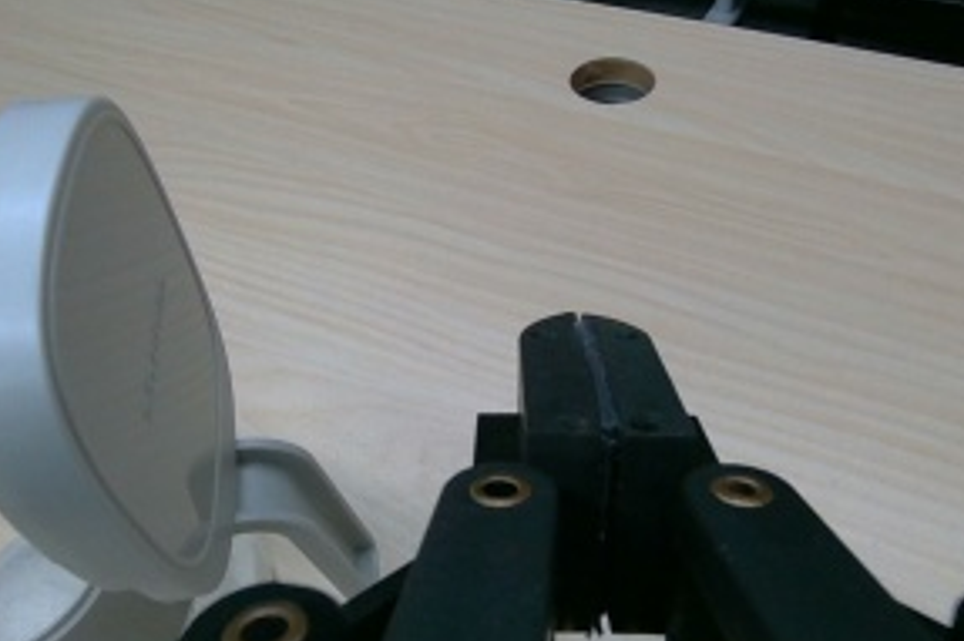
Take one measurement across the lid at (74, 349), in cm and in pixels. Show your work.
True size ~ 7.6 cm
Edge pixels: (13, 105), (134, 590)
Size in pixels = sqrt((134 - 13)**2 + (590 - 105)**2) = 500 px
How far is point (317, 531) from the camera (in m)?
0.180
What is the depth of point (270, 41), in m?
0.473
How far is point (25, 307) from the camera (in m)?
0.087
